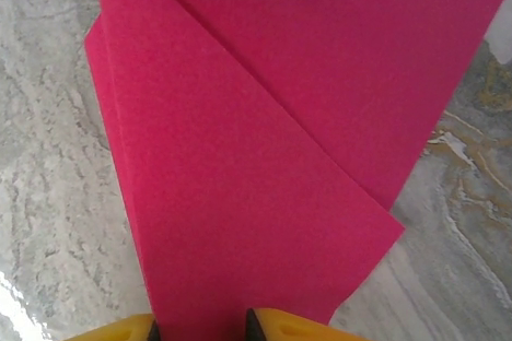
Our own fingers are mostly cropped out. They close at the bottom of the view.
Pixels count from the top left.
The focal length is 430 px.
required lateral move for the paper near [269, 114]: right
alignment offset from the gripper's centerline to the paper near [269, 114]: right: 0.015m, up: 0.041m
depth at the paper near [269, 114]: 0.099m
